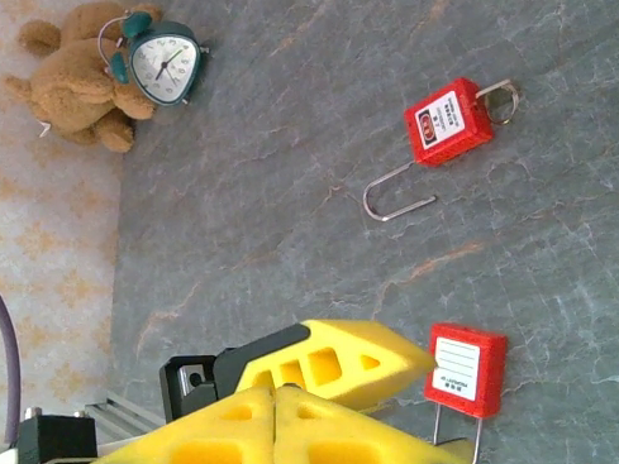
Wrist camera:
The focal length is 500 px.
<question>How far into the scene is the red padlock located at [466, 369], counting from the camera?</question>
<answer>284 mm</answer>
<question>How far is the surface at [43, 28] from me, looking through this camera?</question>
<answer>702 mm</answer>
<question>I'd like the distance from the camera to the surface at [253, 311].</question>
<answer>461 mm</answer>
